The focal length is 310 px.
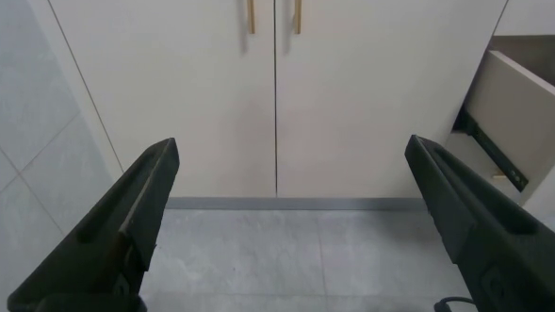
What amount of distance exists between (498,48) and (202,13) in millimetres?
589

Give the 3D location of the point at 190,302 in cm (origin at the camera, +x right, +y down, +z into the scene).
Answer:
(-22.3, 37.4, 78.4)

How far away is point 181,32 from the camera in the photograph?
1.946ft

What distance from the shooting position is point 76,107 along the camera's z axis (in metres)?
0.693

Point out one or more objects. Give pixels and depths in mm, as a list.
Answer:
- cupboard doors (269, 82): 663 mm

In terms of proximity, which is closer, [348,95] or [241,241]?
[348,95]

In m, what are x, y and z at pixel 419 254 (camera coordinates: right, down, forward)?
(0.406, 0.281, 0.892)

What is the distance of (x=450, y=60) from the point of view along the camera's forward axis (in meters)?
0.634

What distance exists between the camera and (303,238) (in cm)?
92.6

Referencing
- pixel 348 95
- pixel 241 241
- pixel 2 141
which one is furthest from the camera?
pixel 241 241

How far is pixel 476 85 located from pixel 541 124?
195 millimetres

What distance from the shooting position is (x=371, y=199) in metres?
0.962

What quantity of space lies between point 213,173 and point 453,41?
621 millimetres

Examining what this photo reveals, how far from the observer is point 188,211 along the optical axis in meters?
0.990

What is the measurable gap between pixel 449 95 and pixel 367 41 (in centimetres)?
23.4

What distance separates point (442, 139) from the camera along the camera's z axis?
2.477 ft

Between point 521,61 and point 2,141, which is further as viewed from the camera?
point 521,61

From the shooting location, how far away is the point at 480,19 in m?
0.583
